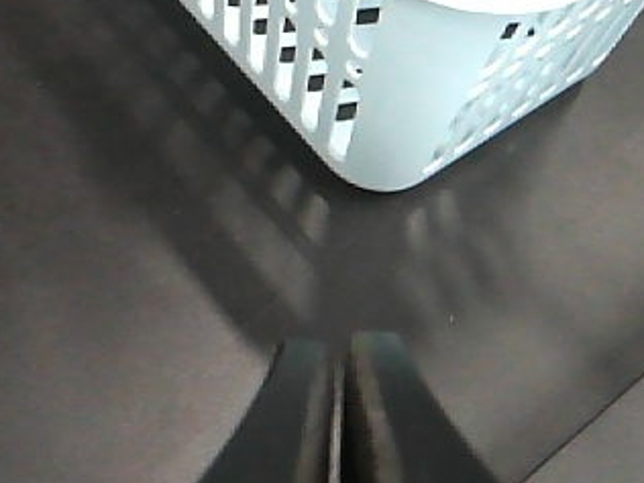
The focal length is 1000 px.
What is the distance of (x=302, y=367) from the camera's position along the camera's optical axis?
0.107 m

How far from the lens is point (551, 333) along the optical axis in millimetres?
375

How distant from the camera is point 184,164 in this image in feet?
1.270

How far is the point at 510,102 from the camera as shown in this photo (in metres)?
0.377

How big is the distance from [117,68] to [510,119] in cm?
16.0

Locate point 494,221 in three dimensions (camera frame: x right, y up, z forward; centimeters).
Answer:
(6.8, 0.8, 39.7)

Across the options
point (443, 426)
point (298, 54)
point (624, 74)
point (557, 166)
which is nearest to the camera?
point (443, 426)

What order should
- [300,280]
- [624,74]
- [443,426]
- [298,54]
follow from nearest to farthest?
[443,426], [298,54], [300,280], [624,74]

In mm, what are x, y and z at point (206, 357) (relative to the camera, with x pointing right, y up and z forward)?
(-39, -39, 348)

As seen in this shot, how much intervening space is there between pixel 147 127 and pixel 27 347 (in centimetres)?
10.0

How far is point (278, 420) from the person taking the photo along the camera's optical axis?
9.6cm

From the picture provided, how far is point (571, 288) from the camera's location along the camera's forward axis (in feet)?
1.267

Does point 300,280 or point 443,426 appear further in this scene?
point 300,280

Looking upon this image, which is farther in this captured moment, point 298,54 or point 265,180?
point 265,180

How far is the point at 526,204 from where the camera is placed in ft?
1.324

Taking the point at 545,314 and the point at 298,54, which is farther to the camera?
the point at 545,314

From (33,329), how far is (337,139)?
125 millimetres

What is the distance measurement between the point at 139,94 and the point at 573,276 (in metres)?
0.185

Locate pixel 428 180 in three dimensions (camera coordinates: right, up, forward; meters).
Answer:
(0.043, 0.024, 0.401)

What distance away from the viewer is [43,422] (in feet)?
1.073

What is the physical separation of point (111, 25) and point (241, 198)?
0.326ft

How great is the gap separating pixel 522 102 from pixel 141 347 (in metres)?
0.173

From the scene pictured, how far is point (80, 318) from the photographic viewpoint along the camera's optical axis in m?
0.347
